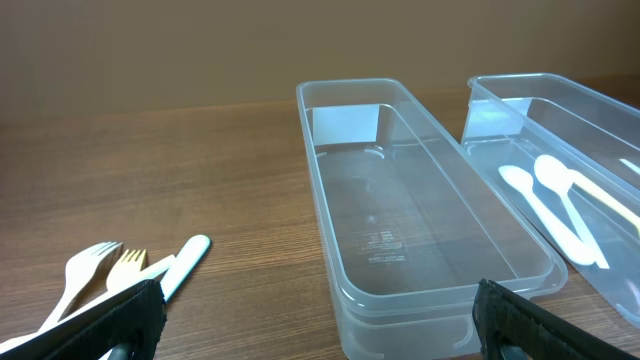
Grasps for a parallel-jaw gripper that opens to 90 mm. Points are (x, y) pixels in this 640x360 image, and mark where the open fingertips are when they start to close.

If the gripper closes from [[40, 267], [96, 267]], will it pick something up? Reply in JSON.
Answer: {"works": false, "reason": "finger_hits_object"}

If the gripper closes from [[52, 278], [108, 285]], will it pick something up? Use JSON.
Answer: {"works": true}

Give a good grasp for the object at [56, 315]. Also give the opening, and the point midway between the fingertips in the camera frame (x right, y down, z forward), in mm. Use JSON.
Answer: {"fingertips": [[52, 280], [109, 281]], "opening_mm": 52, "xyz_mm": [-212, 89, 285]}

